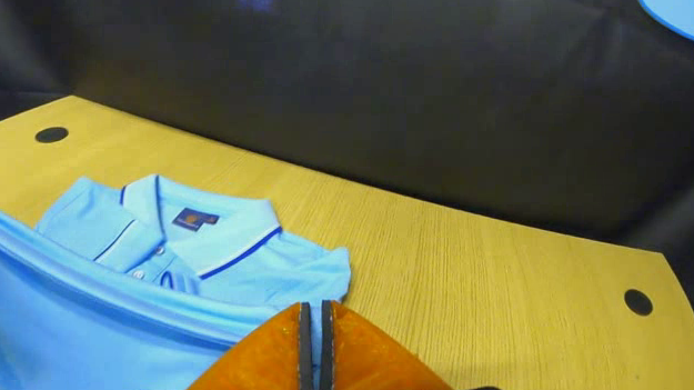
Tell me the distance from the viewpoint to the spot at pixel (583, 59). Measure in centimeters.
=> about 33 centimetres
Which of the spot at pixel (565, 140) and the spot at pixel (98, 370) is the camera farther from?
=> the spot at pixel (565, 140)
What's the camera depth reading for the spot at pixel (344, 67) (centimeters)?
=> about 39 centimetres
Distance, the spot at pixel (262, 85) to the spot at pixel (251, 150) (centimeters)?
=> about 12 centimetres
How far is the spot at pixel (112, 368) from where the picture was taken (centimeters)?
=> about 17 centimetres
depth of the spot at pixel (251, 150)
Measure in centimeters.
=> about 50 centimetres
